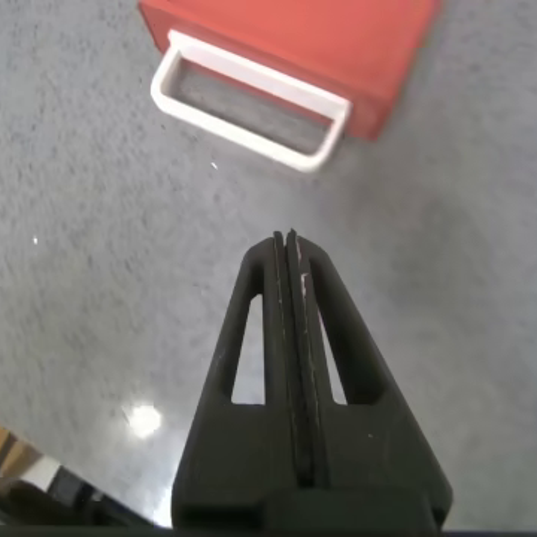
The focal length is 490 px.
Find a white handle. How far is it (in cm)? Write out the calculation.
Position in the image: (260, 76)
Edges: (158, 67), (338, 141)
Apparent size = √((338 - 158)² + (141 - 67)²) = 195 px
True size ≈ 15.1 cm
Depth = focal length · true size / apparent size = 490 · 15.1 / 195 = 37.9 cm
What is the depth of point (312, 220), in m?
0.396
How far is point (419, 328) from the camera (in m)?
0.378
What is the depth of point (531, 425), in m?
0.362
